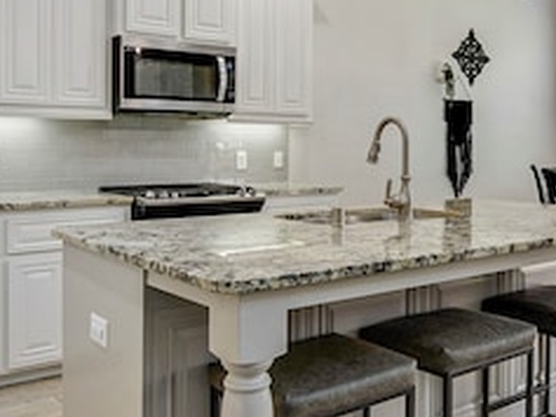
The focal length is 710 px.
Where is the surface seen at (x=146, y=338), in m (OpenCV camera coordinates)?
(-0.34, 0.35, 1.97)

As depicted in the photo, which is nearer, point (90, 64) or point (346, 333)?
point (346, 333)

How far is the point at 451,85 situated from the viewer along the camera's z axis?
6069 mm

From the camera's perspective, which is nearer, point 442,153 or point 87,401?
point 87,401

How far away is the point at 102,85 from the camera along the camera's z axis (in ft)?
13.3

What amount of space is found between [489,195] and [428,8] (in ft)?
6.11

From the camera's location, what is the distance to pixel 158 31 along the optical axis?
4.10m

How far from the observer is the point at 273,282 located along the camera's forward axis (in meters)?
1.60

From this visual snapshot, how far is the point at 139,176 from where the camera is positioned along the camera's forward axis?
4.53 m

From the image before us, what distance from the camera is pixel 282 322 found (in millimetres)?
1682

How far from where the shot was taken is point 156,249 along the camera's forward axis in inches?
77.8

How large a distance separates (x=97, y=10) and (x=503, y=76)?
4.06m

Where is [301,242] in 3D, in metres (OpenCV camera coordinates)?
(0.08, 0.10, 2.12)

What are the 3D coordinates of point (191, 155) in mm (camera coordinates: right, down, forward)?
(-550, -355, 4716)

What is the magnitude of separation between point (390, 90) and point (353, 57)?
48cm

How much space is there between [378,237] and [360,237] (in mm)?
59

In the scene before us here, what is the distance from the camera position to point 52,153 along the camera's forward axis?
13.8 ft

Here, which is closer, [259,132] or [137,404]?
[137,404]

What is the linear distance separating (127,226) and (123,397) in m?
0.63

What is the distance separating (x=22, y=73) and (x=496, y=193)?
4442 millimetres

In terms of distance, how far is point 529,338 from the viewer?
2331mm

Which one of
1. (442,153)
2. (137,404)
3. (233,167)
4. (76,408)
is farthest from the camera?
(442,153)

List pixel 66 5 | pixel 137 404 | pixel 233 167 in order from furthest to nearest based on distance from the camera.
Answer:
pixel 233 167 → pixel 66 5 → pixel 137 404
